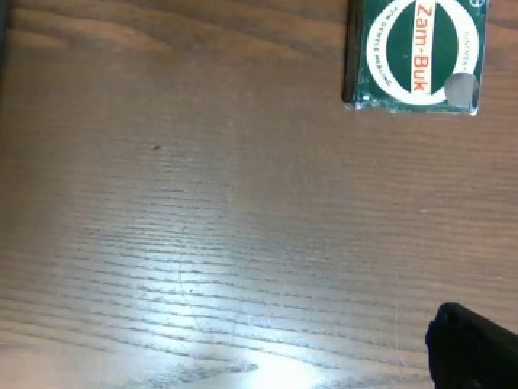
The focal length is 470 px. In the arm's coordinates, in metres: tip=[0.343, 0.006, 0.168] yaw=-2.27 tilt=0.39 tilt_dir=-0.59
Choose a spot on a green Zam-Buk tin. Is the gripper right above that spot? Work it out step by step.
Green Zam-Buk tin: at (417, 41)
Going straight down, the gripper lands at: (208, 202)
Error right in the image ≈ 0.103 m
Error up in the image ≈ 0.087 m
Image right, in the arm's axes = (cos(yaw), sin(yaw)) = (cos(-2.27), sin(-2.27)) = (-0.644, -0.765)
Image up, in the arm's axes = (-sin(yaw), cos(yaw)) = (0.765, -0.644)
Move = error right · image right + error up · image up = 0.103 · (-0.644, -0.765) + 0.087 · (0.765, -0.644) = (0.000, -0.135) m
Target = tip + move = (0.343, 0.006) + (0.000, -0.135) = (0.343, -0.129) m
Distance to move = √(0.000² + (-0.135)²) = 0.135 m
Lined up (within 0.02 m)? 0.135 ≥ 0.02, so no
